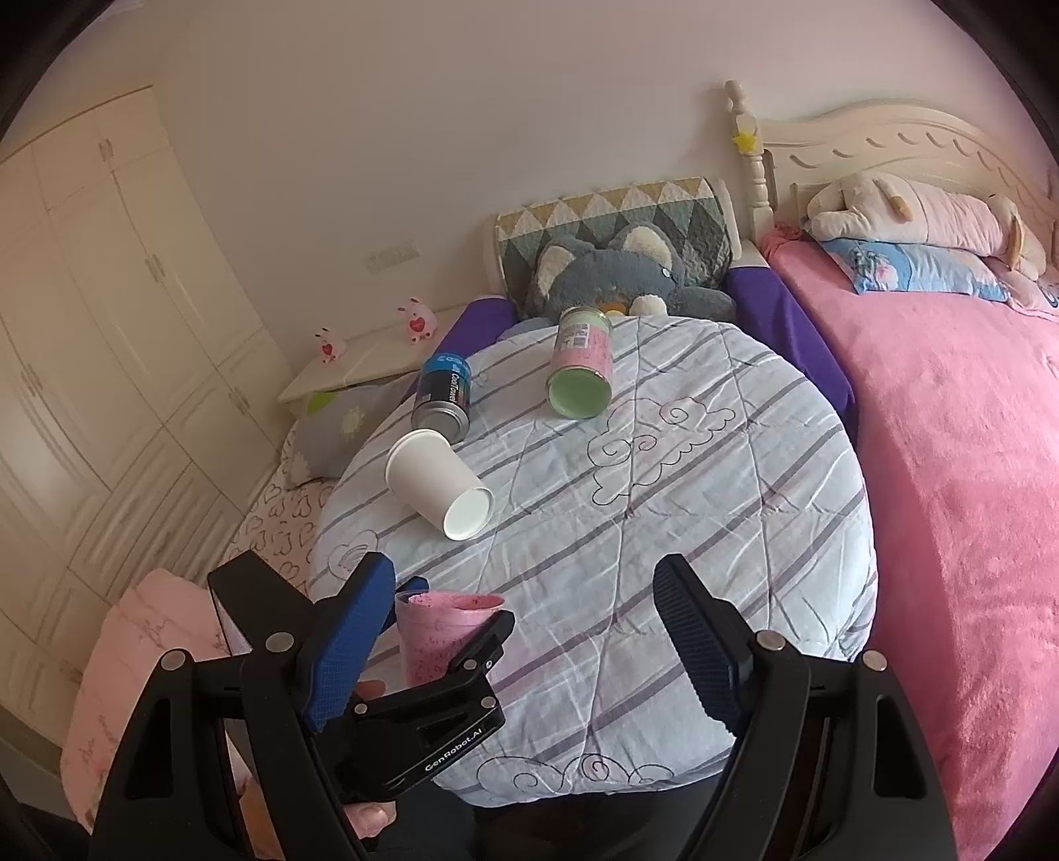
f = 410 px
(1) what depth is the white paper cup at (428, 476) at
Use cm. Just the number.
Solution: 33.7
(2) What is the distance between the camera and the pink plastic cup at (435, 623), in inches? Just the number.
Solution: 8.3
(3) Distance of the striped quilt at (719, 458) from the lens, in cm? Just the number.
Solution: 31.5
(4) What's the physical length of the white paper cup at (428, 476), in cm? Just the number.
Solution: 10.9
